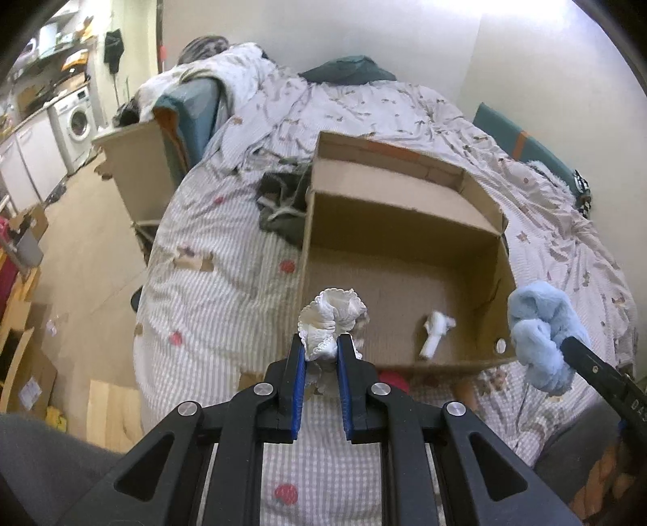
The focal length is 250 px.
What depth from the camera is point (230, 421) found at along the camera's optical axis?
0.060 m

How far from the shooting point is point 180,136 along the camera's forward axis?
0.385 metres

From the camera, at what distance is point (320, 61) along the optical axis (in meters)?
1.090

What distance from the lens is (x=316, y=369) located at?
114 mm

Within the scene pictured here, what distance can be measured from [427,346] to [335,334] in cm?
22.4

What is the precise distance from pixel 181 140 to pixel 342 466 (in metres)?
0.587

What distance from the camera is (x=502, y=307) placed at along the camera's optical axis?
0.280 meters

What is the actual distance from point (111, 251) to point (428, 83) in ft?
7.099

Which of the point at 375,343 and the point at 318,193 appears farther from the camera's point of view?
the point at 375,343

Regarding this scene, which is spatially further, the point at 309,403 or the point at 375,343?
the point at 375,343

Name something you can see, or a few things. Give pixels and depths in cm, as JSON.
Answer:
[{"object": "white frilly cloth", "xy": [332, 314], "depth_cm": 12.1}, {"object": "bed", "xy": [226, 259], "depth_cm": 34.9}, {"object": "open cardboard box", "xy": [404, 226], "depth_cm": 30.9}]

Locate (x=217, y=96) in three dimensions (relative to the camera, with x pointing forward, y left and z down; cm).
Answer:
(49.9, 27.7, -47.8)

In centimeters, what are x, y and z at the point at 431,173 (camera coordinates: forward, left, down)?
(41.7, -21.2, -19.6)

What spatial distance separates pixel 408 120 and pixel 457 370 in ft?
3.609

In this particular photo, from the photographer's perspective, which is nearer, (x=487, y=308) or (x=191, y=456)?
(x=191, y=456)

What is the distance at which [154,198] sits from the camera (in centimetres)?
73.0

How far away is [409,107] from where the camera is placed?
1.007 meters

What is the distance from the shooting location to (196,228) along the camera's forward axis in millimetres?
379
